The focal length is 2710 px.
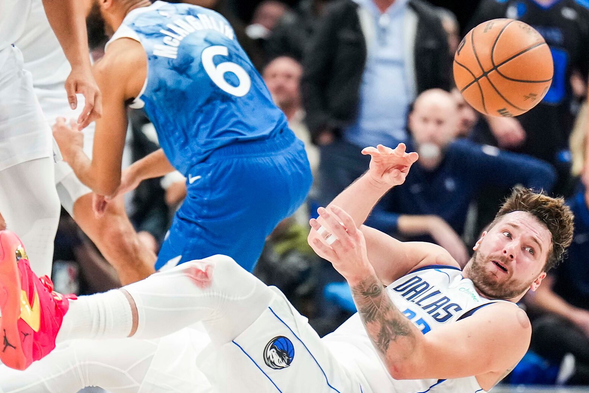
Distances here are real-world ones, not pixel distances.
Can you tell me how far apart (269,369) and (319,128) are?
28.0 ft

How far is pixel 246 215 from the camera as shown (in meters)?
9.33

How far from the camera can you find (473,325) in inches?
307

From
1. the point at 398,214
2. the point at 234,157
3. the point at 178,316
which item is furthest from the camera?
the point at 398,214

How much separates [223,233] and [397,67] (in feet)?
24.6

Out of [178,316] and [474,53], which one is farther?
[474,53]

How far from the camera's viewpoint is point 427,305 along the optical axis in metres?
8.29

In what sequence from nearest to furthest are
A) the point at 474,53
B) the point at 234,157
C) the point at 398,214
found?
1. the point at 234,157
2. the point at 474,53
3. the point at 398,214

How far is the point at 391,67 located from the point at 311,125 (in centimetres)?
76

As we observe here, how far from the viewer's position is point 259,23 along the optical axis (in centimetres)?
1980

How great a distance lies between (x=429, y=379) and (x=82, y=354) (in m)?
1.02

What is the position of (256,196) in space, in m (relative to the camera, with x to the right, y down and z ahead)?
(-0.13, 0.00, 9.33)

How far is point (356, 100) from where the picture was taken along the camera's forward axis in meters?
16.4

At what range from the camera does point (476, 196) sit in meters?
16.2

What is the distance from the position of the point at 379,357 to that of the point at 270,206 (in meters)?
1.75

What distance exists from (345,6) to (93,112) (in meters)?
7.37

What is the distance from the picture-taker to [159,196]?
16131mm

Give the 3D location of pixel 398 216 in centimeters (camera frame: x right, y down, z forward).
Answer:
(59, 12, 1533)

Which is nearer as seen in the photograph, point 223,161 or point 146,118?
point 223,161

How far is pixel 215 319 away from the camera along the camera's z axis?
7632 millimetres

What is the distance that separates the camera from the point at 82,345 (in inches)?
312

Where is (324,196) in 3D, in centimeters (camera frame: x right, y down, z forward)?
(18, 0, 1613)

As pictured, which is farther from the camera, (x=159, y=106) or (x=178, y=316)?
(x=159, y=106)
